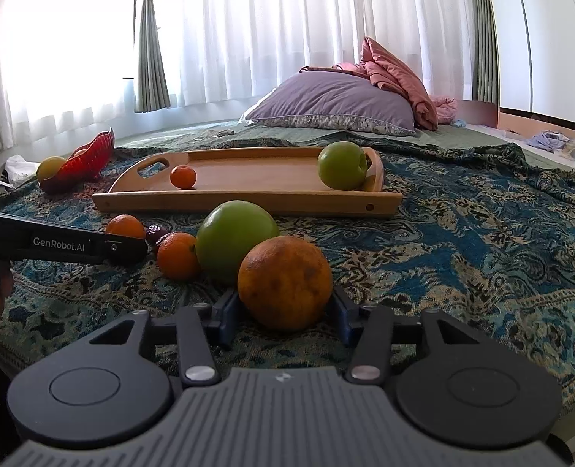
Question: Which of the two, point x=478, y=268 or point x=262, y=319, is further from the camera?
Answer: point x=478, y=268

Question: I want to know how far point x=167, y=31 is from point x=378, y=242. [inches]
Answer: roughly 80.3 inches

Question: Where along the depth axis is point x=378, y=242, counting from the camera, in inches?
Answer: roughly 8.8 inches

Question: From point x=442, y=204, how far is point x=478, y=268, in inches?
Answer: roughly 4.6 inches

Question: Find the depth of point x=167, y=31. [inches]
Answer: roughly 56.6 inches

Question: What's the range from the camera to point x=94, y=219, in inches?
Answer: roughly 12.1 inches

Question: please estimate depth for point x=442, y=204
[inches]
Answer: roughly 10.5 inches

Question: Please tell me the depth of point x=318, y=323 as seen from the camera. [inches]
Answer: roughly 5.5 inches

